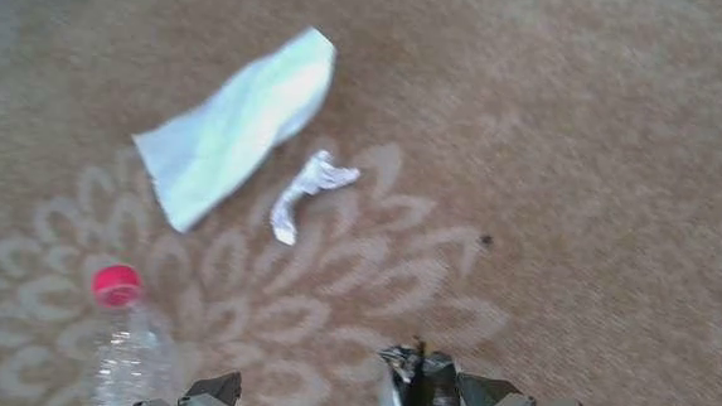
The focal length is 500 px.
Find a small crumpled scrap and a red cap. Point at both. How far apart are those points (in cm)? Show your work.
Small crumpled scrap: pixel (314, 177), depth ≈ 37.5 cm
Red cap: pixel (116, 286), depth ≈ 33.8 cm
Gap in the image plane ≈ 15.8 cm
Depth gap = 37.5 − 33.8 = 3.7 cm
Straight-line distance = √(gap in the image plane² + depth gap²) = √(15.8² + 3.7²) = 16.2 cm
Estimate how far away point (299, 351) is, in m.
0.339
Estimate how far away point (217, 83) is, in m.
0.458
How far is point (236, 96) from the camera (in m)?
0.396
